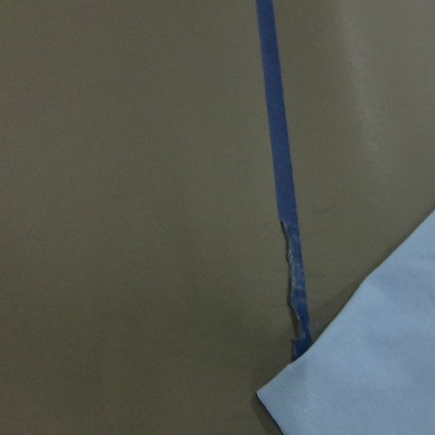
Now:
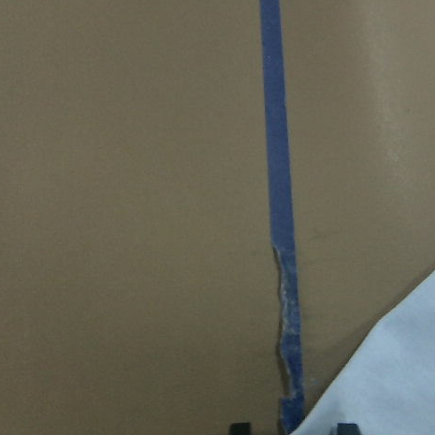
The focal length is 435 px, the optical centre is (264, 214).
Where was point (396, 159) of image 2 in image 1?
[375, 148]
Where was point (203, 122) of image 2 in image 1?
[217, 117]
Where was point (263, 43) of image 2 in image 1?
[263, 50]
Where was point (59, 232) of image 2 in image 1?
[102, 211]
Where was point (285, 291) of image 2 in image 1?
[292, 256]
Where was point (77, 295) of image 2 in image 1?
[121, 263]
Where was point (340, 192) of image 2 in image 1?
[332, 175]
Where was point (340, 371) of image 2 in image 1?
[338, 317]
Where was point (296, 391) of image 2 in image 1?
[305, 333]
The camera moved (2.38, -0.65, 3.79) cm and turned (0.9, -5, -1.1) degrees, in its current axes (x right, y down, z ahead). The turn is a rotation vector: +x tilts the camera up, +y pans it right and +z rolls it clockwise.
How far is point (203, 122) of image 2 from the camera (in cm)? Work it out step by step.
Same point in image 1: (217, 117)
Lens distortion: small
With the camera's turn undone = (217, 117) rotated by (-0.9, 5, 1.1) degrees = (257, 124)
Shift in x = 257 − 203 = 54 px
Pixels from centre = 257 − 264 = -7 px
Depth = (focal length × move right − pixels from centre × move ahead) / shift = (435 × 2.38 − (-7) × 3.79) / 54 = (1035.3 − (-26.53)) / 54 = 1061.83 / 54 = 19.7 cm
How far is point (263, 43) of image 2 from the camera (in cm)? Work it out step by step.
Same point in image 1: (263, 50)
Lens distortion: small
With the camera's turn undone = (263, 50) rotated by (-0.9, 5, 1.1) degrees = (304, 58)
Shift in x = 304 − 263 = 41 px
Pixels from centre = 304 − 264 = 40 px
Depth = (focal length × move right − pixels from centre × move ahead) / shift = (435 × 2.38 − 40 × 3.79) / 41 = (1035.3 − 151.6) / 41 = 883.7 / 41 = 21.6 cm
